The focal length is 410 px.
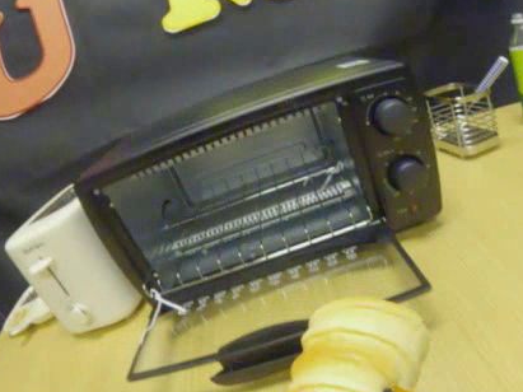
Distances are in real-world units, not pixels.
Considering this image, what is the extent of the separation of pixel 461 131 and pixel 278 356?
1.429ft

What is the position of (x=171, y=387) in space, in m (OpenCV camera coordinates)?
(-0.089, 0.189, 0.321)

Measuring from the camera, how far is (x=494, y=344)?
23.4 centimetres

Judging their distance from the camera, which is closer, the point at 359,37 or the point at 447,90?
the point at 447,90

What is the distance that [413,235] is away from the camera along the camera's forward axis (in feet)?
1.32

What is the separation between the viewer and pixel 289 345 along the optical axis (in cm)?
27.1

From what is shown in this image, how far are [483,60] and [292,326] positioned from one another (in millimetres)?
774

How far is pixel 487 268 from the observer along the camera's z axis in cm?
31.0

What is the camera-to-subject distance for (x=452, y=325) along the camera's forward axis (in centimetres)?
27.0

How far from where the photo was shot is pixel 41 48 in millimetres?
680

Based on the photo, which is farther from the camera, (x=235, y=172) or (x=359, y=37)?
(x=359, y=37)

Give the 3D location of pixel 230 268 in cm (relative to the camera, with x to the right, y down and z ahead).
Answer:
(-3.4, 8.4, 41.6)

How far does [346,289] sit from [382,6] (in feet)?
2.12

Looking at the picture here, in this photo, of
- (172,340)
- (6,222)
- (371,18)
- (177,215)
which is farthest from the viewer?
(6,222)

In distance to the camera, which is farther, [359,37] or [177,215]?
[359,37]

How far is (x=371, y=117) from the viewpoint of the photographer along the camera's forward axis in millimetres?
347

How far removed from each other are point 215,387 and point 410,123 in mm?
310

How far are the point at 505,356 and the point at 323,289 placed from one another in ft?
0.62

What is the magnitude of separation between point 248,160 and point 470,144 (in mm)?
311

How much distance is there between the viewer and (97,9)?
675mm

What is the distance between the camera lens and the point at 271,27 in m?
0.71

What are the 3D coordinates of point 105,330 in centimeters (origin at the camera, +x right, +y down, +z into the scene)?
(-20.2, 18.2, 45.9)

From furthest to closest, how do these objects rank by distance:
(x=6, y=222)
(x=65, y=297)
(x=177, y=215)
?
(x=6, y=222) > (x=177, y=215) > (x=65, y=297)
